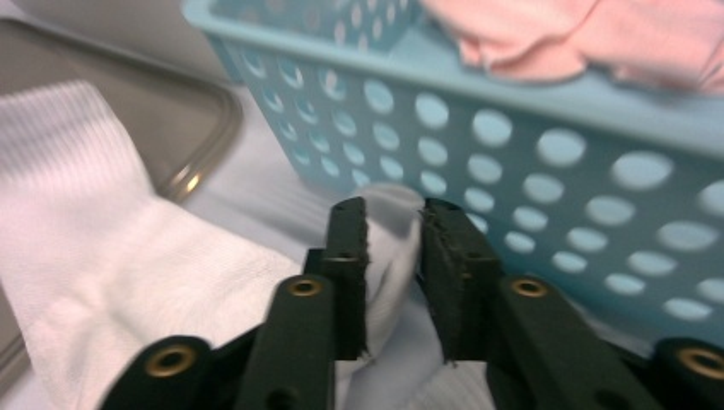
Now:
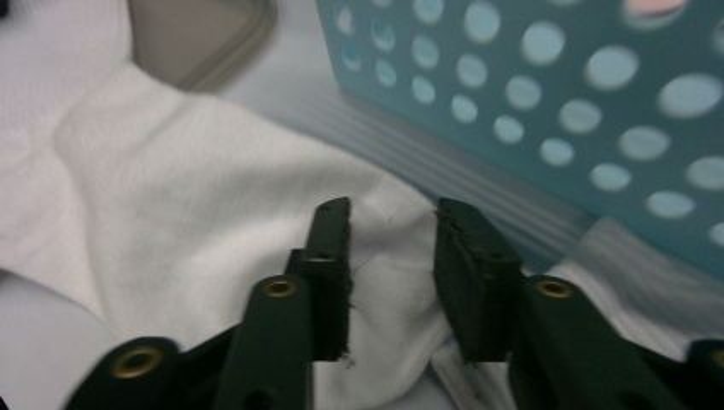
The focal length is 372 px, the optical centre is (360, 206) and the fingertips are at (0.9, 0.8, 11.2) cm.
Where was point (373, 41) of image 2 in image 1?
[312, 144]
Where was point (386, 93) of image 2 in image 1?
[334, 180]
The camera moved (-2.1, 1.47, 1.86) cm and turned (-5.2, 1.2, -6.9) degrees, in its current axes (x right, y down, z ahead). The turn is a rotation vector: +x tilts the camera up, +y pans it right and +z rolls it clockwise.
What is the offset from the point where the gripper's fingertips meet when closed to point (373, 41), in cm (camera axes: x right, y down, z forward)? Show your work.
Same point in image 1: (312, 144)
Lens distortion: small
Without the rotation = (312, 144) rotated by (5.2, -1.2, 6.9) degrees = (313, 103)
Disparity in y = 103 - 41 = 62 px
Pixels from centre = 103 - 206 = -103 px
Depth = (focal length * move down - pixels from centre * move ahead) / disparity = (372 * 1.47 - (-103) * 1.86) / 62 = (546.84 - (-191.58)) / 62 = 738.42 / 62 = 11.9 cm
Right of the camera = (x - centre x) * depth / focal length = (373 - 360) * 11.9 / 372 = 0.4 cm
Down from the camera = (y - centre y) * depth / focal length = (41 - 206) * 11.9 / 372 = -5.3 cm
From the fingertips = (right, down, depth) - fingertips = (0.4, -5.3, 11.9) - (0.9, 0.8, 11.2) = (-0.5, -6.1, 0.7) cm
Between the fingers? no
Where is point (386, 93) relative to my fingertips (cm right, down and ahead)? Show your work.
Same point in image 1: (334, 180)
Lens distortion: small
Without the rotation = (334, 180) rotated by (5.2, -1.2, 6.9) degrees = (331, 142)
Disparity in x = 331 - 386 = -55 px
Pixels from centre = 331 - 360 = -29 px
Depth = (focal length * move right - pixels from centre * move ahead) / disparity = (372 * (-2.1) - (-29) * 1.86) / (-55) = (-781.2 - (-53.94)) / (-55) = -727.26 / (-55) = 13.2 cm
Right of the camera = (x - centre x) * depth / focal length = (386 - 360) * 13.2 / 372 = 0.9 cm
Down from the camera = (y - centre y) * depth / focal length = (93 - 206) * 13.2 / 372 = -4.0 cm
From the fingertips = (right, down, depth) - fingertips = (0.9, -4.0, 13.2) - (0.9, 0.8, 11.2) = (0.0, -4.8, 2.0) cm
Between the fingers? no
